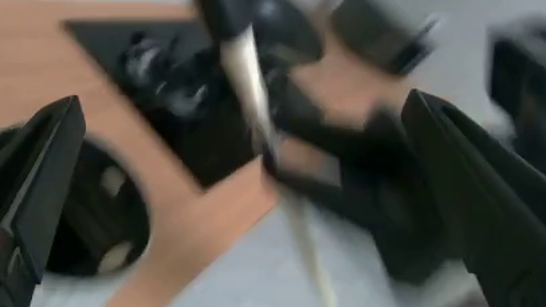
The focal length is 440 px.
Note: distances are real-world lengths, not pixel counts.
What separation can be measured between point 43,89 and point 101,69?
0.126 m

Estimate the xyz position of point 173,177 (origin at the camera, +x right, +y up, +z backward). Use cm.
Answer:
(-16.5, -3.9, -71.7)

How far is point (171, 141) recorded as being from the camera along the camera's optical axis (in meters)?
0.749

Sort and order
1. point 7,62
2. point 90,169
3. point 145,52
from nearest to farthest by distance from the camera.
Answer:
point 90,169 → point 7,62 → point 145,52

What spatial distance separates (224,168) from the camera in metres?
0.816

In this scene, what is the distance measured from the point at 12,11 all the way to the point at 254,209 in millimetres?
544

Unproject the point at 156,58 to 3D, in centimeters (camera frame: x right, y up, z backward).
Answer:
(-21.9, 18.0, -79.3)

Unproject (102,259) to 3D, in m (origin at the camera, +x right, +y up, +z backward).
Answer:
(-0.116, -0.072, -0.291)

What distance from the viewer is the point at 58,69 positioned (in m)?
0.673

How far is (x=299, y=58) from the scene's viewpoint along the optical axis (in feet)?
3.649

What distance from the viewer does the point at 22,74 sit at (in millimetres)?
615

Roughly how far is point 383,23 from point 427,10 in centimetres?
29.9

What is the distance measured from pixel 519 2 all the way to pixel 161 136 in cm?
165.2

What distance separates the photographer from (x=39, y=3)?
71.3 cm

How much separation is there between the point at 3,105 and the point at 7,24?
16.6cm

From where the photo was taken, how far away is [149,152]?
0.700m

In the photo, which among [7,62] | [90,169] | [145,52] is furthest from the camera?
[145,52]

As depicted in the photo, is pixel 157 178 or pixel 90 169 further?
pixel 157 178

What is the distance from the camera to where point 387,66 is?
6.132ft

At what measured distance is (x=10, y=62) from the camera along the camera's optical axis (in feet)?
2.004

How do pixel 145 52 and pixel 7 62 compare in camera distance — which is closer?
pixel 7 62

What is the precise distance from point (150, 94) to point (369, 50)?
124.1cm
